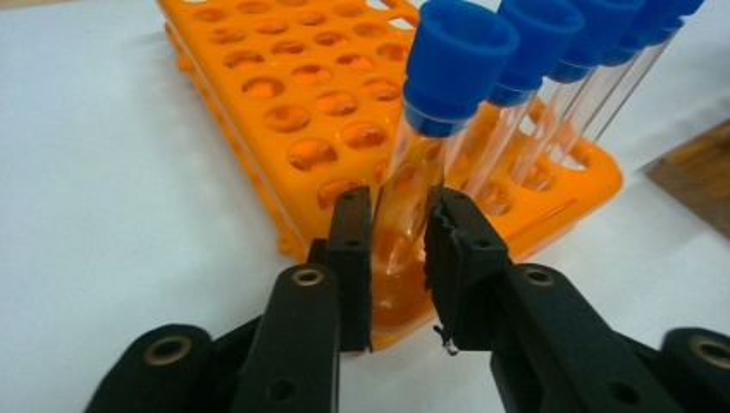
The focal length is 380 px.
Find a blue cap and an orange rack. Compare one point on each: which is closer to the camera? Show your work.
Blue cap: at (455, 45), depth ~ 5.1 cm
Orange rack: at (293, 64), depth ~ 17.0 cm
Compare the depths: 5.1 < 17.0
Closer: blue cap
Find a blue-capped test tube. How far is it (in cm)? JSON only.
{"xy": [477, 50], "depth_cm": 5.0}
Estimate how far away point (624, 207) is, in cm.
20.0
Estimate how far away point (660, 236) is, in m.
0.190
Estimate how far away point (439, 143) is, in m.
0.067
